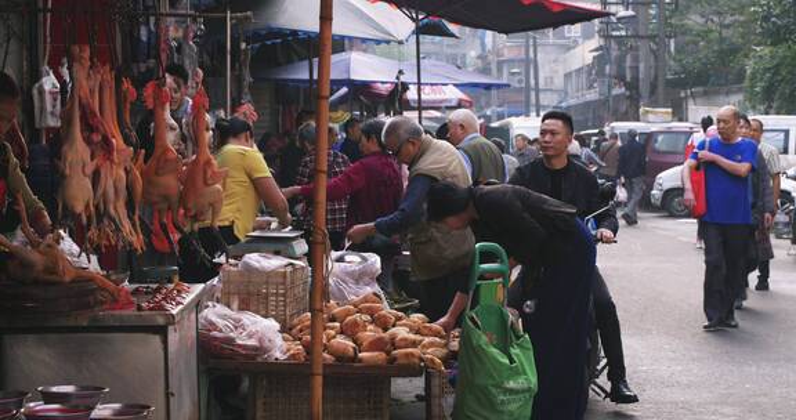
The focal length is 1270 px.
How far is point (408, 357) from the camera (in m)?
6.859
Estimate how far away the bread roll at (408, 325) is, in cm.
754.7
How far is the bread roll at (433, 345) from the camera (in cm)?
709.8
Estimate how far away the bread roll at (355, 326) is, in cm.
748.4
